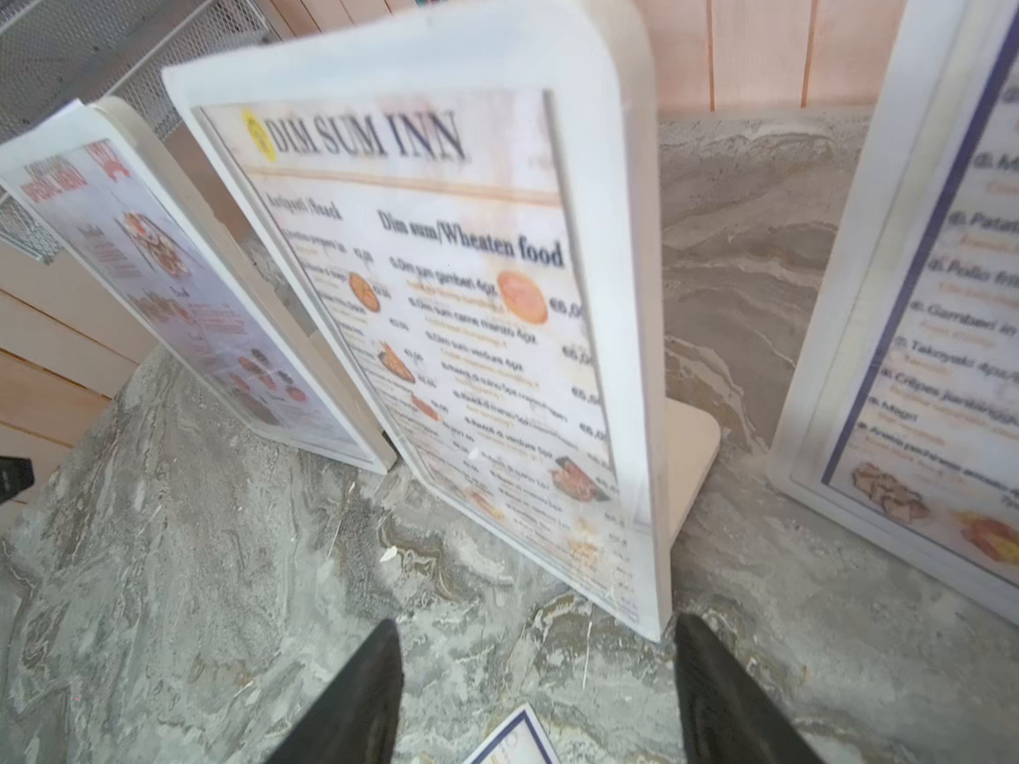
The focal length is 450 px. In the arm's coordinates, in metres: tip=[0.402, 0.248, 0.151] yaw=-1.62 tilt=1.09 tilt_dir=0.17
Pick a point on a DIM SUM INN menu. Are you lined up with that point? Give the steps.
DIM SUM INN menu: pixel (1012, 441)
Going straight down, the gripper lands at: (661, 676)
Offset right in the image ≈ 0.123 m
Offset up in the image ≈ 0.052 m
Image right, in the arm's axes = (cos(yaw), sin(yaw)) = (cos(-1.62), sin(-1.62)) = (-0.049, -0.999)
Image up, in the arm's axes = (-sin(yaw), cos(yaw)) = (0.999, -0.049)
Move = offset right × image right + offset up × image up = 0.123 × (-0.049, -0.999) + 0.052 × (0.999, -0.049) = (0.046, -0.125) m
New position = tip + move = (0.402, 0.248) + (0.046, -0.125) = (0.448, 0.123) m
Distance to move = √(0.046² + (-0.125)²) = 0.133 m
Lined up (within 0.02 m)? 0.133 ≥ 0.02, so no
